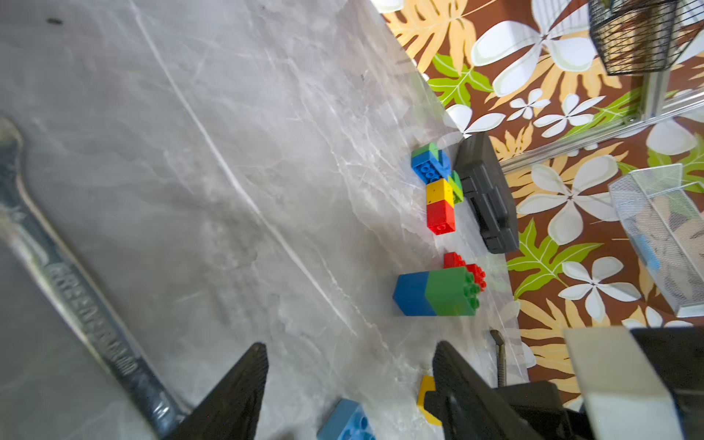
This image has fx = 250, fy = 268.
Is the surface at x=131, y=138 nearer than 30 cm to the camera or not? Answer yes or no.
yes
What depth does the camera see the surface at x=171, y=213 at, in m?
Maybe 0.140 m.
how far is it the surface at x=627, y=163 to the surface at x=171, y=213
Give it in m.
~0.990 m
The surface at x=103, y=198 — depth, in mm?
Estimated at 121 mm.
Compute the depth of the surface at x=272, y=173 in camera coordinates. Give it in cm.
Approximately 19.7 cm.
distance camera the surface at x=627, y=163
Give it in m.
Somewhere near 0.652 m.
